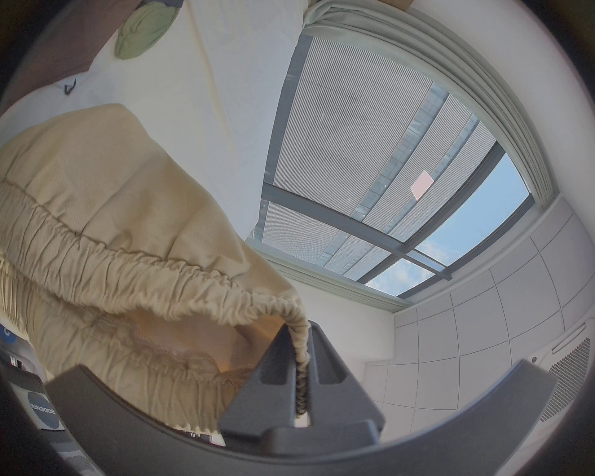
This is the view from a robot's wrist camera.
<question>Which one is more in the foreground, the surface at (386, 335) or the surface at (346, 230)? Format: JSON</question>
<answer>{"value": "surface at (346, 230)"}</answer>
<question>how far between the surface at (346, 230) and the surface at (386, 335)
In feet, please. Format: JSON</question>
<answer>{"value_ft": 6.5}</answer>
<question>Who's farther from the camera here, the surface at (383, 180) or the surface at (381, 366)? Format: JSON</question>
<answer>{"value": "surface at (381, 366)"}</answer>
